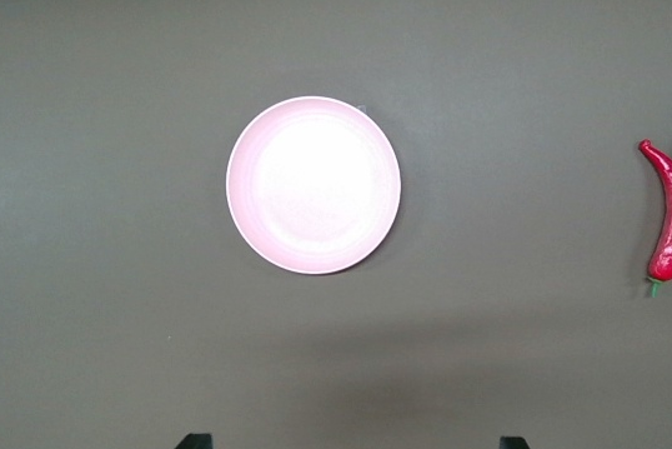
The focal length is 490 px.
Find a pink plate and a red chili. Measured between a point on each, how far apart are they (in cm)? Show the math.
Pink plate: at (314, 183), depth ≈ 56.1 cm
Red chili: at (666, 260), depth ≈ 54.5 cm
Difference across the image ≈ 41.1 cm
Depth difference = 56.1 - 54.5 = 1.6 cm
Distance = sqrt(difference across the image^2 + depth difference^2) = sqrt(41.1^2 + 1.6^2) = 41.1 cm
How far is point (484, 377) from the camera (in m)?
0.585
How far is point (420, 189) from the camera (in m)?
0.563
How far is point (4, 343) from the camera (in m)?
0.604
